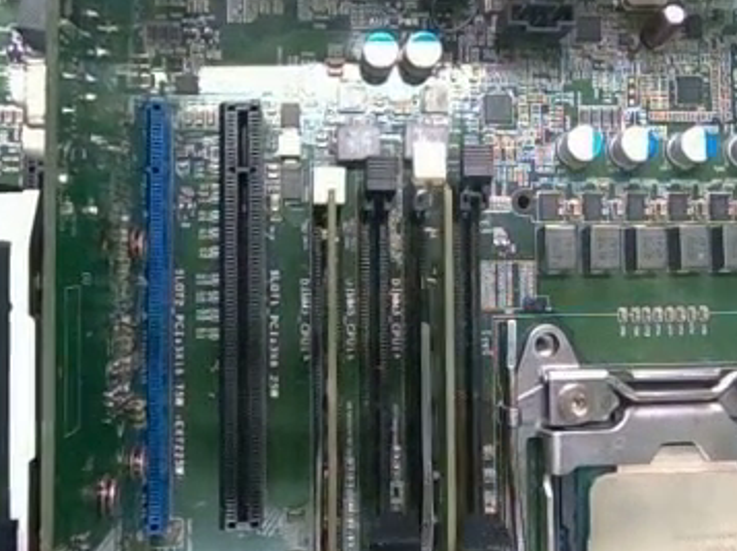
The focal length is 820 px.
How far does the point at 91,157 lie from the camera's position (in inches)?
4.95

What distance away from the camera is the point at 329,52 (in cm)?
18.3

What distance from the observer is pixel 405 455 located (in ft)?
0.60

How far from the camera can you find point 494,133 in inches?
7.32

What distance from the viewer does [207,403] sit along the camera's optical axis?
181 mm

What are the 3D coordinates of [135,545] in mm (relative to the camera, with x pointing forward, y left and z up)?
(160, 45, -52)

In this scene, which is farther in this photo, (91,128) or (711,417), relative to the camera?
(711,417)

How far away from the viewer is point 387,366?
18.3 centimetres

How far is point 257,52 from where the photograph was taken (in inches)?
7.18

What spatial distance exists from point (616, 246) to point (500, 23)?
0.06 metres

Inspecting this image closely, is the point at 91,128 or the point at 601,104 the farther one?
the point at 601,104

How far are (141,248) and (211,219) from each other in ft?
0.08

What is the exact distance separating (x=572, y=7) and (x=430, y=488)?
10.8 centimetres

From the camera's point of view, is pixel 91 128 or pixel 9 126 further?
pixel 9 126

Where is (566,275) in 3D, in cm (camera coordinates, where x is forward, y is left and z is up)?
(18.6, -4.5, 0.0)

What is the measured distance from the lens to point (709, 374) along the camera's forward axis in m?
0.18

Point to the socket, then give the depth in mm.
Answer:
(676, 510), 181 mm

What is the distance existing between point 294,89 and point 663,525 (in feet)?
0.41
